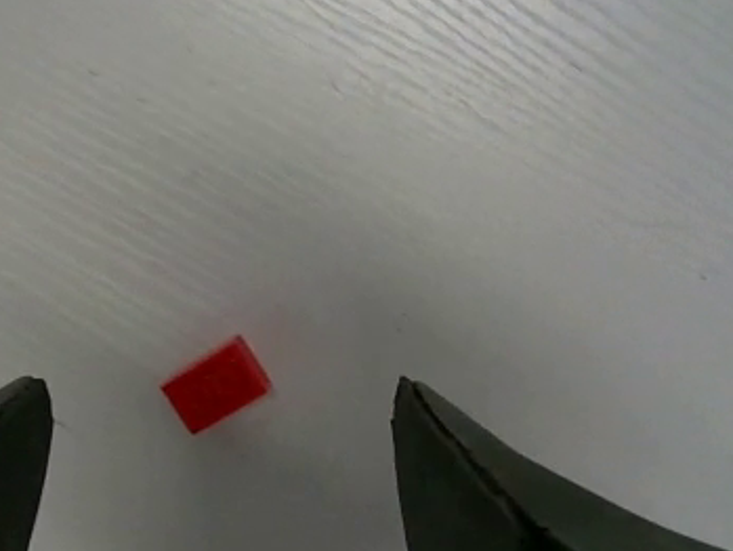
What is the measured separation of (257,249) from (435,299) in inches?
1.91

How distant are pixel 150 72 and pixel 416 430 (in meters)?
0.12

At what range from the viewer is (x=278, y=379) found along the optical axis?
0.22 meters

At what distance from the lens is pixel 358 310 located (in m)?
0.22

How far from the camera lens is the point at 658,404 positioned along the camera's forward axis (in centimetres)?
22.5

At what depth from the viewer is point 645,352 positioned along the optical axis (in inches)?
8.76

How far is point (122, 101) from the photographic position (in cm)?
20.9

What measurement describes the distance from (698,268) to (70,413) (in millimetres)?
172

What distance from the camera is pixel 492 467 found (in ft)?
0.34

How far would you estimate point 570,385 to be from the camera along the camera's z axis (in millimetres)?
224

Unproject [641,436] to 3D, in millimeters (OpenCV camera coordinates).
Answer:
(72, 43, 227)

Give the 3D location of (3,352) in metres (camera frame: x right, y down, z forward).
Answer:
(-0.103, 0.022, 0.221)

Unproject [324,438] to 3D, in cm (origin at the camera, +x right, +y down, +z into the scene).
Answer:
(-1.2, 4.5, 22.6)

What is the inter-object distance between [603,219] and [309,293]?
0.08 meters

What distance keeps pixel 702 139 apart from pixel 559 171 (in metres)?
0.03

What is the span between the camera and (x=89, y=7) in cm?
20.4

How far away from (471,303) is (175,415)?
0.09m

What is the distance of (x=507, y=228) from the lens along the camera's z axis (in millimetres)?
216
